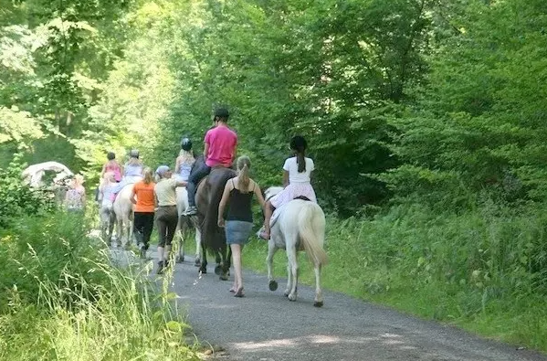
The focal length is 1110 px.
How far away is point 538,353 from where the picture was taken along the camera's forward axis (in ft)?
36.6

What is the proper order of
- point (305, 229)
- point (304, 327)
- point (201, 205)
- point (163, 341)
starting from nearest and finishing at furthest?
point (163, 341), point (304, 327), point (305, 229), point (201, 205)

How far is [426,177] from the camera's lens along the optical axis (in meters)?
17.7

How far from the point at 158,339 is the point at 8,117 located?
19.5 meters

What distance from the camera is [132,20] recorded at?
29.4 meters

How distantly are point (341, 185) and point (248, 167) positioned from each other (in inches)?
340

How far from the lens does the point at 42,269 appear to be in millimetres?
11113

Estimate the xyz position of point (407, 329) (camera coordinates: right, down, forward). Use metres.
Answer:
(1.47, 1.63, 12.24)

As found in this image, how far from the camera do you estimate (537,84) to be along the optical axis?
1258 centimetres

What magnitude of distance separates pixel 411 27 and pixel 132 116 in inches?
972

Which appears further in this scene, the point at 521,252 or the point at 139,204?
the point at 139,204

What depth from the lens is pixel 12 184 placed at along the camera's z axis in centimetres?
1637

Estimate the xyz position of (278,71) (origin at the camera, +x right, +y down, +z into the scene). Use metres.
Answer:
(0.12, -2.33, 23.84)

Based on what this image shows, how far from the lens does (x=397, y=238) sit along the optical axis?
17964 millimetres

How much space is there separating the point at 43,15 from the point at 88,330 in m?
6.75

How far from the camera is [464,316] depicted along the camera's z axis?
43.7ft

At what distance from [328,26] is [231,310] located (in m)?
10.4

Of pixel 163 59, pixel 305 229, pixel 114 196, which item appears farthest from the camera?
pixel 163 59

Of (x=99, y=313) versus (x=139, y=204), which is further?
(x=139, y=204)

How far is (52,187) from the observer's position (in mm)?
21036

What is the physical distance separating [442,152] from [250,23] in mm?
7444

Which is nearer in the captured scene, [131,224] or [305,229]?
[305,229]

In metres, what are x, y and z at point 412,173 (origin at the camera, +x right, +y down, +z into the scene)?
(2.26, -0.12, 18.13)
